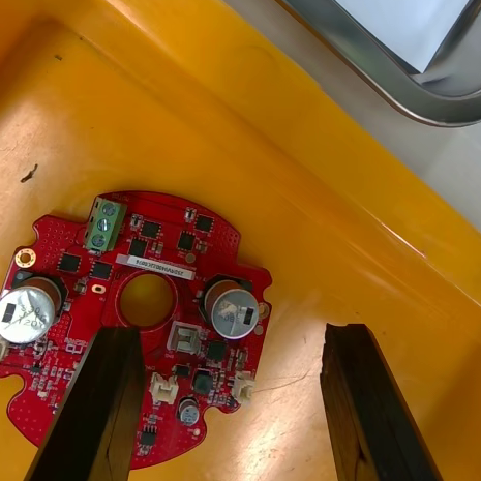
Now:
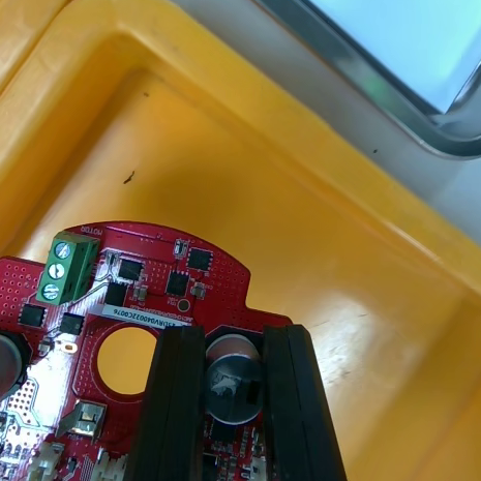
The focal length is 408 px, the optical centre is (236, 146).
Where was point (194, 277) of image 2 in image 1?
moved
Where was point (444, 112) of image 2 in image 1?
[421, 71]
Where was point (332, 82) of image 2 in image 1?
[272, 27]
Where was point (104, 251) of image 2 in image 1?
moved
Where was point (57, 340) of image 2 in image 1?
moved
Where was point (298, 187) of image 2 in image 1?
[228, 174]
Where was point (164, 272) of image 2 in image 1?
moved
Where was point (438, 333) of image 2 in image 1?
[426, 369]
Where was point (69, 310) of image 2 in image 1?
moved
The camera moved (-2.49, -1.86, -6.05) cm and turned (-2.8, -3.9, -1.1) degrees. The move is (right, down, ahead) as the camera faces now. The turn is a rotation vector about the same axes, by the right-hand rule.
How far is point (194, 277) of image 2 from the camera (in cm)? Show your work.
Same point in image 1: it moved, so can't triangulate
Depth ≈ 11.4 cm
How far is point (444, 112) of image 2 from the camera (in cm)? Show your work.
Same point in image 1: (421, 71)
Lens distortion: small
Without the rotation = (421, 71) rotated by (2.8, 3.9, 1.1) degrees = (459, 51)
Disparity in y = 51 − 112 = -61 px
Pixels from centre = 51 − 146 = -95 px
Depth = (focal length × move down − pixels from centre × move ahead) / disparity = (408 × (-1.86) − (-95) × (-6.05)) / (-61) = (-758.88 − 574.75) / (-61) = -1333.63 / (-61) = 21.9 cm
